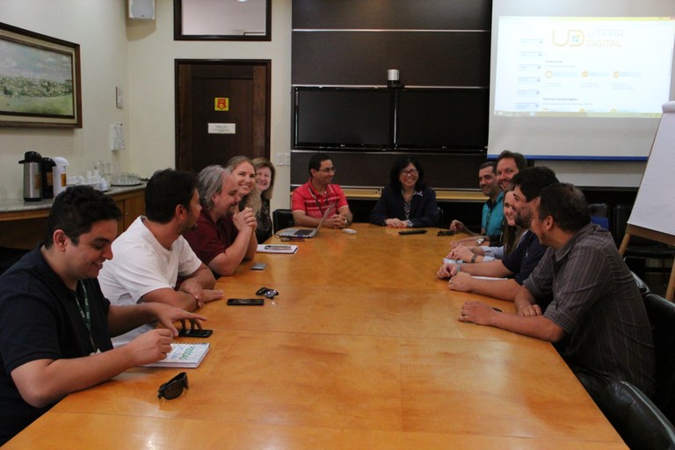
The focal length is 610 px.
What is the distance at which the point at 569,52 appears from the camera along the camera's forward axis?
591cm

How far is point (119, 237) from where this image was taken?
2244 mm

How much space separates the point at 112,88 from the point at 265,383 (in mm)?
5326

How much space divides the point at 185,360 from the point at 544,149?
16.9 ft

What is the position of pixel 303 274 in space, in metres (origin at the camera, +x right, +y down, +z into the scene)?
(-0.16, 0.24, 2.96)

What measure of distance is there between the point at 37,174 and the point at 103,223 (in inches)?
130

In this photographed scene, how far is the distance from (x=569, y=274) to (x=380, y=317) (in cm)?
68

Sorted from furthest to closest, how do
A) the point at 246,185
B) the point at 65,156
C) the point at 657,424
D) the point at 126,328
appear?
the point at 65,156
the point at 246,185
the point at 126,328
the point at 657,424

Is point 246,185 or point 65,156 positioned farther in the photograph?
point 65,156

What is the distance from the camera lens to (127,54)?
650 centimetres

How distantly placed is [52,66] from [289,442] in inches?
183

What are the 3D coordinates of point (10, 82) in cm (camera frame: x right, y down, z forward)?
(-241, -105, 452)

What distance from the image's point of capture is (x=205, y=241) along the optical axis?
9.71 feet

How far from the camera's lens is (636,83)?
586 cm

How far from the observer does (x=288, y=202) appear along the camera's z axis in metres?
6.63

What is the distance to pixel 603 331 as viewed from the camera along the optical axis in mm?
2172

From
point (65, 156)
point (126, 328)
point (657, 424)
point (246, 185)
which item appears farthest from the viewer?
point (65, 156)

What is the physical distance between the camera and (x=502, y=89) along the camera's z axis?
5.98 meters

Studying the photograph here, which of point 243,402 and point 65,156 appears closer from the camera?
point 243,402

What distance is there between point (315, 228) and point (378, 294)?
7.54ft

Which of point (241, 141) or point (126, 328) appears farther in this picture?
point (241, 141)

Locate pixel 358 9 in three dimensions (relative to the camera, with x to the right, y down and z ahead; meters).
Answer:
(0.21, -2.17, 6.15)

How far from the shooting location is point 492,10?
232 inches
